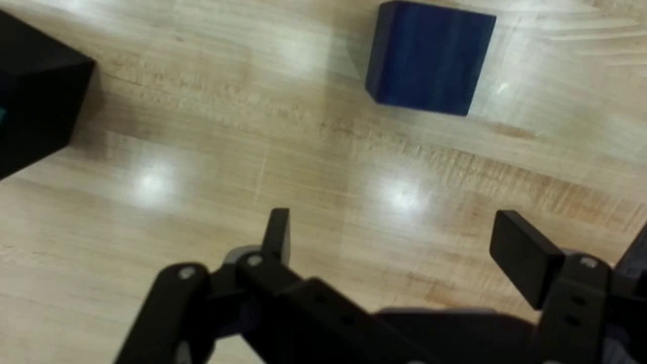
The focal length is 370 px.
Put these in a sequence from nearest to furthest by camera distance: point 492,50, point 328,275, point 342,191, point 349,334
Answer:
point 349,334, point 492,50, point 342,191, point 328,275

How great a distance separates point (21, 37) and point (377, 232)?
0.815 ft

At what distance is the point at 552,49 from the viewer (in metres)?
0.23

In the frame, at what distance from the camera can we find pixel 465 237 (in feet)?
0.93

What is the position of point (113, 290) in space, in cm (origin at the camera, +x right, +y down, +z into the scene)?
(-17.1, 8.8, 30.2)

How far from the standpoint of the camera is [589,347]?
0.243 ft

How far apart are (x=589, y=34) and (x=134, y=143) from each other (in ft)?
0.98

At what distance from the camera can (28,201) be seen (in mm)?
270

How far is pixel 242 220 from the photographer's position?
27.6cm

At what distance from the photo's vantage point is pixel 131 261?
0.952ft

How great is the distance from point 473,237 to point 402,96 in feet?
0.47

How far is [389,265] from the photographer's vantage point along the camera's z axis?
0.959ft

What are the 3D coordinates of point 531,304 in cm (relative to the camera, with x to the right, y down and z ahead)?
(7.4, 4.3, 13.2)

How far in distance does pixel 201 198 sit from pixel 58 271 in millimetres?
137

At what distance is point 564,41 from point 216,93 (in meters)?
0.22

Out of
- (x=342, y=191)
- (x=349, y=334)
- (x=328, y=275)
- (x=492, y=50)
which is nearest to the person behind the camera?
(x=349, y=334)

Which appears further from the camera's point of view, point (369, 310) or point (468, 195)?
point (369, 310)

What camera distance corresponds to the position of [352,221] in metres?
0.28

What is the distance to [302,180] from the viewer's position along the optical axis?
264 millimetres

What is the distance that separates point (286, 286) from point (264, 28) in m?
0.18

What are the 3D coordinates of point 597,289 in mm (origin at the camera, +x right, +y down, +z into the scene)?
(70, 28, 95)

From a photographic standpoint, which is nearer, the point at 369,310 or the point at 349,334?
the point at 349,334
